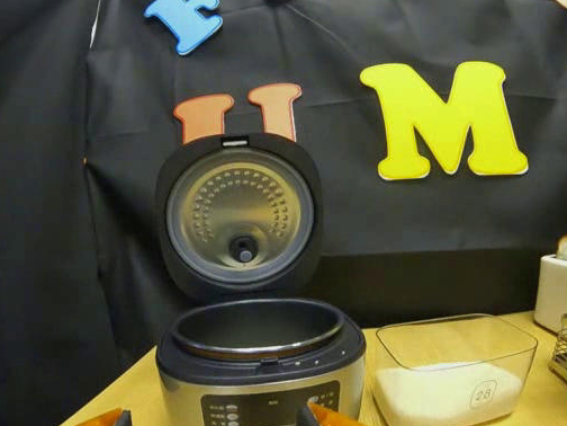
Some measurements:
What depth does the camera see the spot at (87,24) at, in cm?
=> 86.2 cm
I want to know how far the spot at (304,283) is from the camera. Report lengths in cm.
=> 47.8 cm
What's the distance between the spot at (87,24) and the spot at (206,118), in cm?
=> 60.9 cm
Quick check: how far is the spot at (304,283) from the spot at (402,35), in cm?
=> 65.5 cm
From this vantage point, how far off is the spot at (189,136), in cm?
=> 81.3 cm
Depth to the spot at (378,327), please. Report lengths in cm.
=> 74.5 cm
